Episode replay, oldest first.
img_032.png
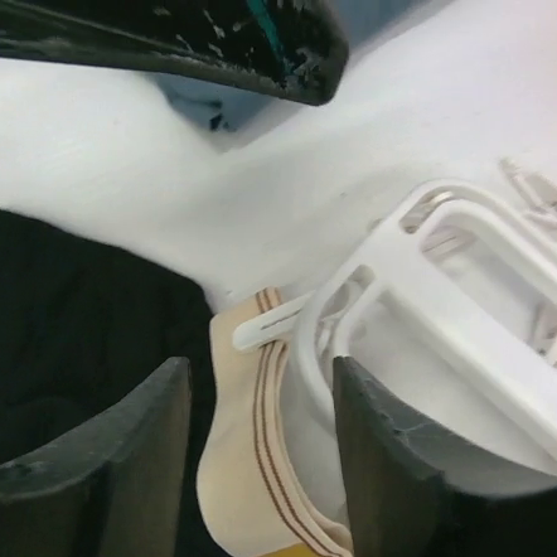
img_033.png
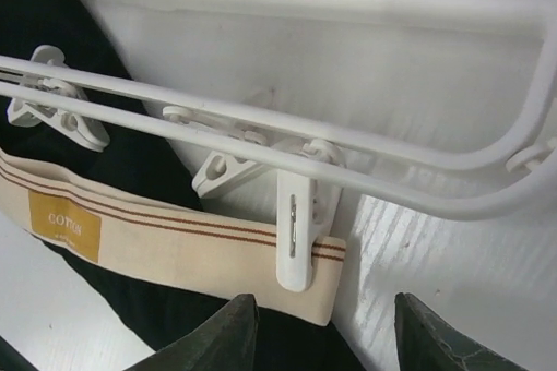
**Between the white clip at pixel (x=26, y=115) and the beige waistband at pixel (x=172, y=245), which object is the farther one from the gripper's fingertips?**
the white clip

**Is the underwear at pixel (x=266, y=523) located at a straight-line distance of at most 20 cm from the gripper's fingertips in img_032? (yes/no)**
yes

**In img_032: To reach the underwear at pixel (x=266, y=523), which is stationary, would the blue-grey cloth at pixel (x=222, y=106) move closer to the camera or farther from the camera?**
closer

